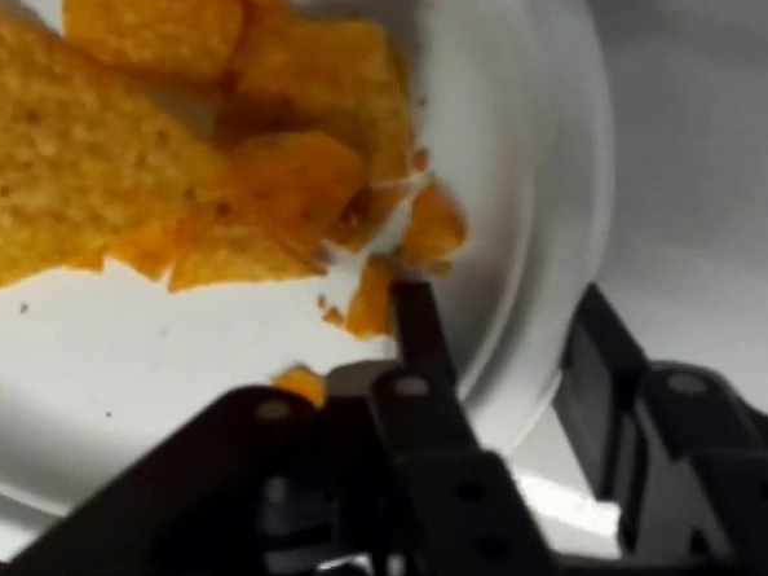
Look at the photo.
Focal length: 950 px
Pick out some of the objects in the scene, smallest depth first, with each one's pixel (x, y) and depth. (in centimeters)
1. orange tortilla chip: [344, 80]; 15.7 cm
2. orange tortilla chip: [300, 184]; 16.3 cm
3. orange tortilla chip: [436, 229]; 16.6 cm
4. orange tortilla chip: [370, 210]; 16.7 cm
5. orange tortilla chip: [225, 245]; 16.9 cm
6. orange tortilla chip: [301, 381]; 17.8 cm

